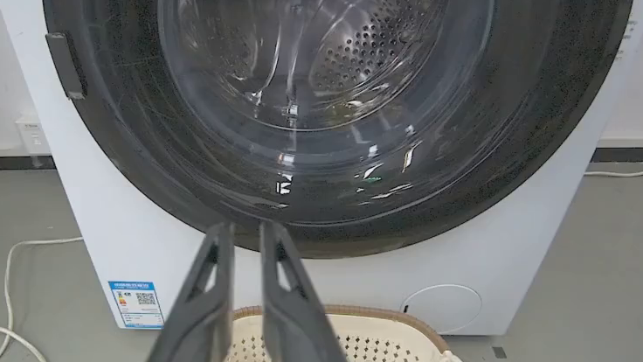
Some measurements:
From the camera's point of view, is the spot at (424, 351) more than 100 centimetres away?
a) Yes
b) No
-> b
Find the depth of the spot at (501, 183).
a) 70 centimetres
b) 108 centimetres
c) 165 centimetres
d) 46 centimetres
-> d
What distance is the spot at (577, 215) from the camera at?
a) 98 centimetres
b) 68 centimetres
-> a
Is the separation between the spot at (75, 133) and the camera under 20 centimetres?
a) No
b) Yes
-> a
